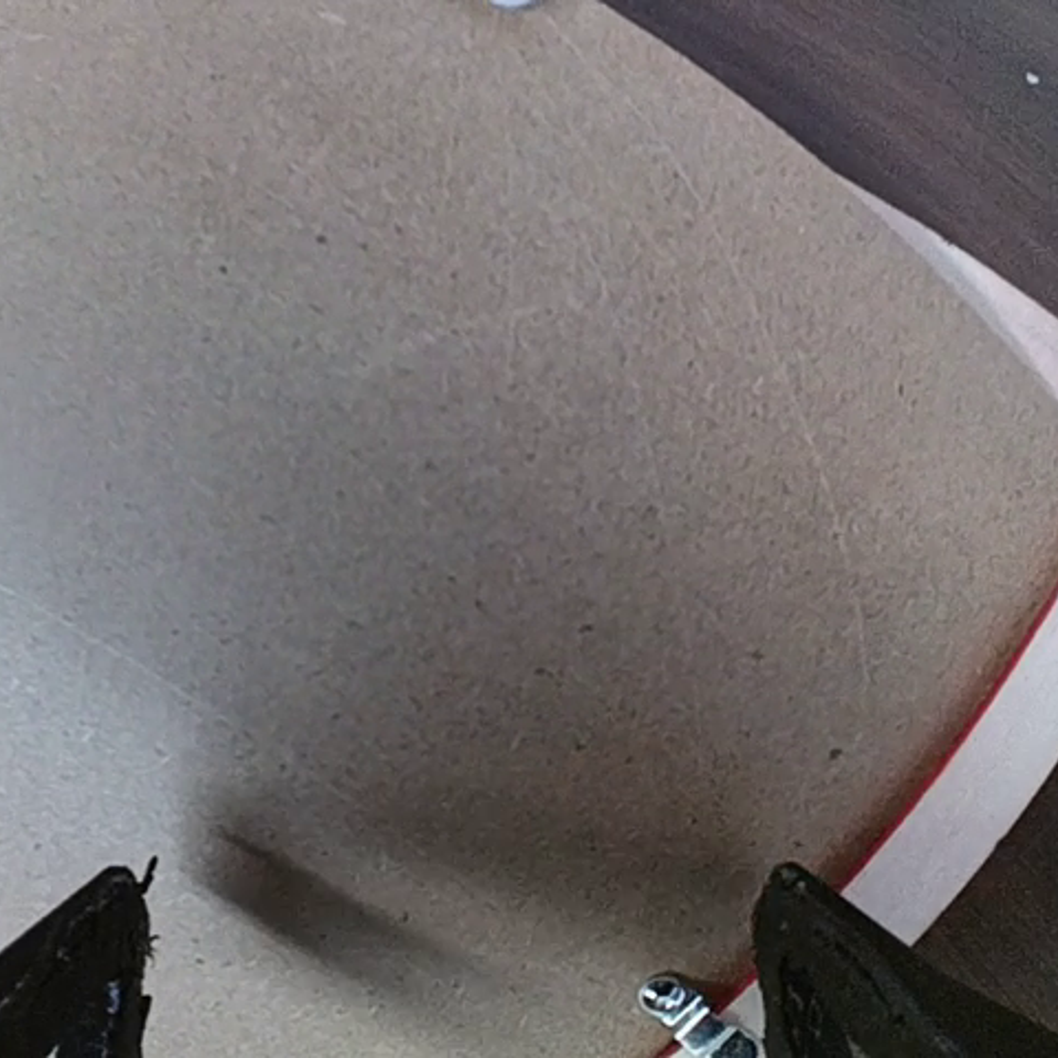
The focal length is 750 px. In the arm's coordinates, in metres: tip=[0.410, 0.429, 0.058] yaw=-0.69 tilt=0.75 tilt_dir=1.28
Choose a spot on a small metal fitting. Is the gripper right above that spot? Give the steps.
Small metal fitting: pixel (677, 1003)
Where the gripper would land: (483, 902)
Offset right in the picture ≈ 0.029 m
Offset up in the picture ≈ -0.021 m
Picture right, in the arm's axes = (cos(yaw), sin(yaw)) = (cos(-0.69), sin(-0.69)) = (0.771, -0.637)
Picture up, in the arm's axes = (-sin(yaw), cos(yaw)) = (0.637, 0.771)
Move = offset right × picture right + offset up × picture up = 0.029 × (0.771, -0.637) + (-0.021) × (0.637, 0.771) = (0.009, -0.035) m
Goal = tip + move = (0.410, 0.429) + (0.009, -0.035) = (0.419, 0.394) m
Length of the move = √(0.009² + (-0.035)²) = 0.036 m
Lined up (within 0.02 m)? 0.036 ≥ 0.02, so no
